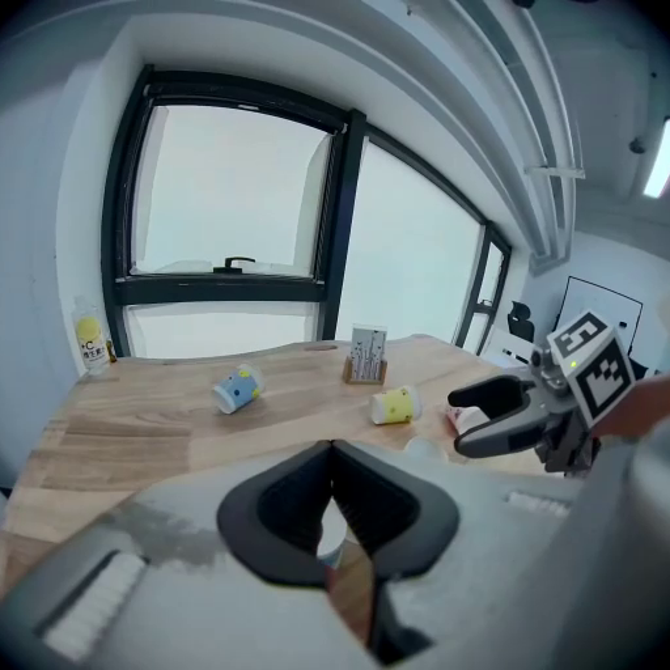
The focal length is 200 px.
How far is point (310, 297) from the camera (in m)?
0.91
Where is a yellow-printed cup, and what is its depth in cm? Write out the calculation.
Location: (399, 406)
Endpoints: (394, 388), (397, 422)
Size in the image = √((397 - 394)² + (422 - 388)²) = 34 px
Physical size ≈ 6.2 cm
Depth = focal length · physical size / size in the image = 200 · 6.2 / 34 = 36.5 cm
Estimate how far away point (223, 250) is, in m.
0.72
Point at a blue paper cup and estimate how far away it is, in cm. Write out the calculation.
Location: (242, 387)
Endpoints: (215, 404), (259, 373)
Size in the image = √((259 - 215)² + (404 - 373)²) = 54 px
Physical size ≈ 9.6 cm
Depth = focal length · physical size / size in the image = 200 · 9.6 / 54 = 35.6 cm
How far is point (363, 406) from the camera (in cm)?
39.9
